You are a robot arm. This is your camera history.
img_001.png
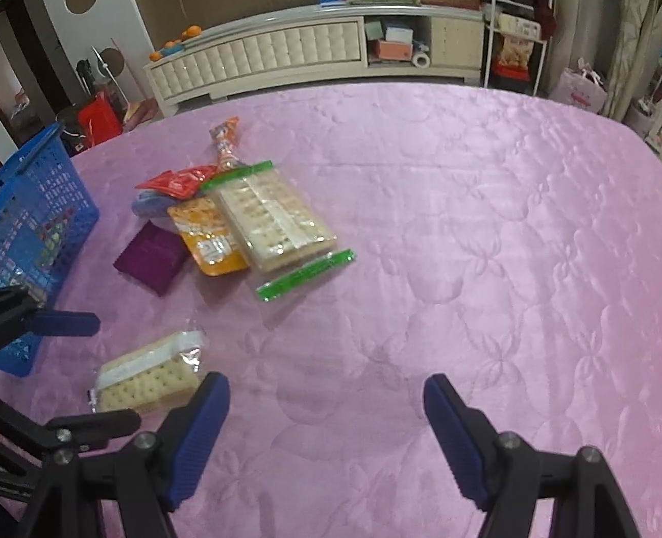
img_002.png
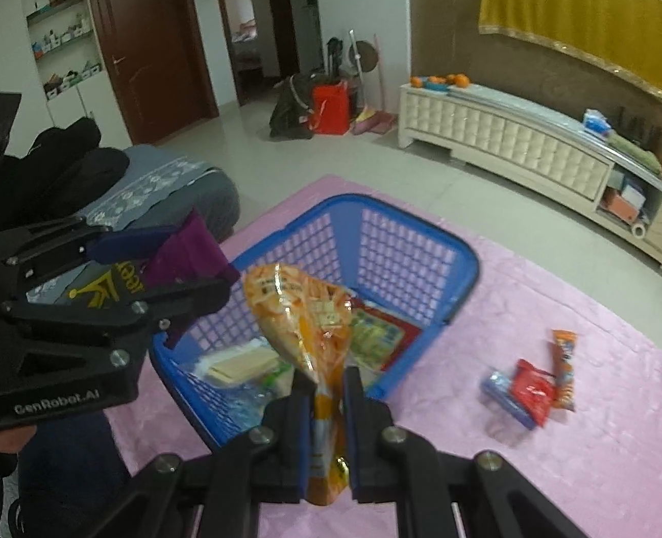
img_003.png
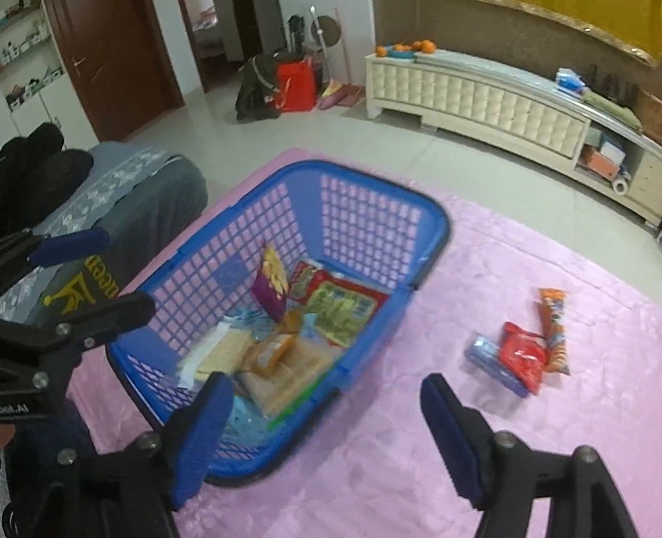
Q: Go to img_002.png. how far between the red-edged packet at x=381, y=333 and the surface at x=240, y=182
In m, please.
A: 1.405
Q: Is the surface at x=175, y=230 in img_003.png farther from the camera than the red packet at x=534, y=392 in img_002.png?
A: Yes
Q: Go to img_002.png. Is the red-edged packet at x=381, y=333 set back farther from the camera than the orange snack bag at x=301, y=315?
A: Yes
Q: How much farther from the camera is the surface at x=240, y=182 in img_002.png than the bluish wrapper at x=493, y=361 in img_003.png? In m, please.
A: 1.268
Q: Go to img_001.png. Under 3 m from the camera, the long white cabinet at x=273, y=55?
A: Yes
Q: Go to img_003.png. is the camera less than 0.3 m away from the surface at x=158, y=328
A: Yes
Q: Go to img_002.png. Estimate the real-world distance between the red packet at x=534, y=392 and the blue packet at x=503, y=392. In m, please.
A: 0.035
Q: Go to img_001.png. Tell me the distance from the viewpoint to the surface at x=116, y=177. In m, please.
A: 0.336
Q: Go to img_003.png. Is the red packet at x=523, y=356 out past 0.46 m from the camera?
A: No
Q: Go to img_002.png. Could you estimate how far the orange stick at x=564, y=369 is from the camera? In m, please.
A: 0.265
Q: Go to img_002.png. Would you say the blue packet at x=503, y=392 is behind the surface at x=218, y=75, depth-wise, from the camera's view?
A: No
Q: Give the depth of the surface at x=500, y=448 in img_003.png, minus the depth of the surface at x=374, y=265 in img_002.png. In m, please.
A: -0.293
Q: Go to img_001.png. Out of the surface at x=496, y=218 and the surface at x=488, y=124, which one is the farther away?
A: surface at x=488, y=124
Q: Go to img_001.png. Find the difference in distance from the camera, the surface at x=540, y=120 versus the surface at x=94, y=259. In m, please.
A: 0.052
